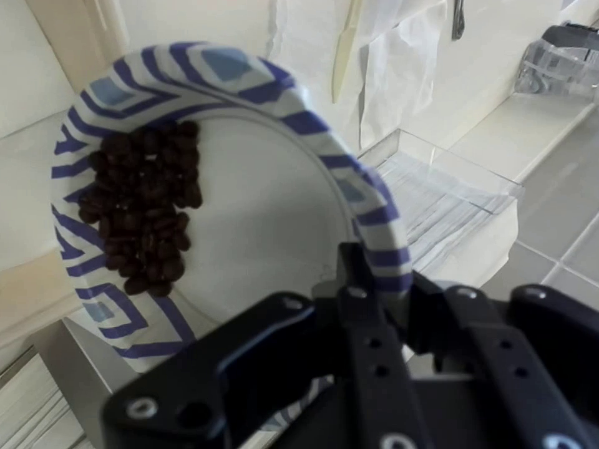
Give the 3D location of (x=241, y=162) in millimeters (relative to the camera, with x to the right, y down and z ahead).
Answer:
(-24, -25, 183)

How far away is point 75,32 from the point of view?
20.9 cm

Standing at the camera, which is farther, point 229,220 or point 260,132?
point 229,220

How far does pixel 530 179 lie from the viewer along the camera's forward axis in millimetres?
624

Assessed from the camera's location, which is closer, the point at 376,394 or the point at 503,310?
the point at 376,394

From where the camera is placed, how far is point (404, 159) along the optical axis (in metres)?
0.535

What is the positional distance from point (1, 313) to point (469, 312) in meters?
0.264

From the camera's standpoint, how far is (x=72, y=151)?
17.0cm

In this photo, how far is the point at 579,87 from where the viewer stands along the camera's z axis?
657mm

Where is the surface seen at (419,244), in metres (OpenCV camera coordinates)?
(0.112, 0.019, 0.436)

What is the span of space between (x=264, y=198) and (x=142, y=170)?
0.051 m

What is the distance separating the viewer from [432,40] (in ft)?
1.582

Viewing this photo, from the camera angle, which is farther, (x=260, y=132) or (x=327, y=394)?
(x=260, y=132)

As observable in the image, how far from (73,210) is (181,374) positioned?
121 millimetres

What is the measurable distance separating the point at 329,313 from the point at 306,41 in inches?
11.43

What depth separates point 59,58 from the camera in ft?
0.753

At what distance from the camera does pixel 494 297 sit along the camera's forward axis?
51.9 centimetres

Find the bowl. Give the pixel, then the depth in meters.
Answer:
[264, 200], 0.189 meters
